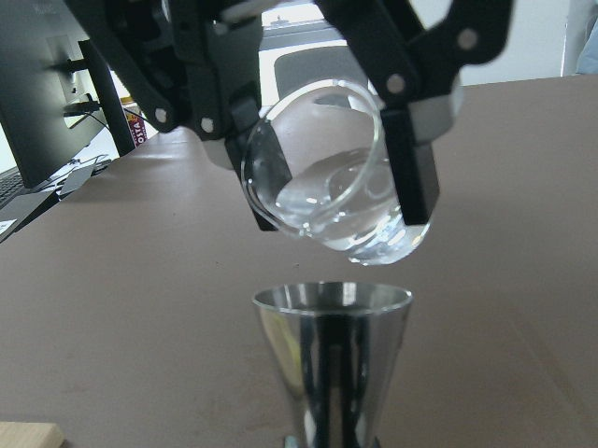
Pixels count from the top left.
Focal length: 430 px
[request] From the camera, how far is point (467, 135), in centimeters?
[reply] 75.6 cm
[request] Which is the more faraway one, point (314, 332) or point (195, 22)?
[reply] point (314, 332)
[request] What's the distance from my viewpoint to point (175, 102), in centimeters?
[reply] 13.7 cm
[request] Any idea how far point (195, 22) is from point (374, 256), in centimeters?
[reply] 9.0 cm
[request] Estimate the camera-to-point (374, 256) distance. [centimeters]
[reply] 15.0 cm
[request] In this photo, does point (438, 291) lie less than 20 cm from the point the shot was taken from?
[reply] no
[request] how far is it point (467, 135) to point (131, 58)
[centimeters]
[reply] 72.0 cm
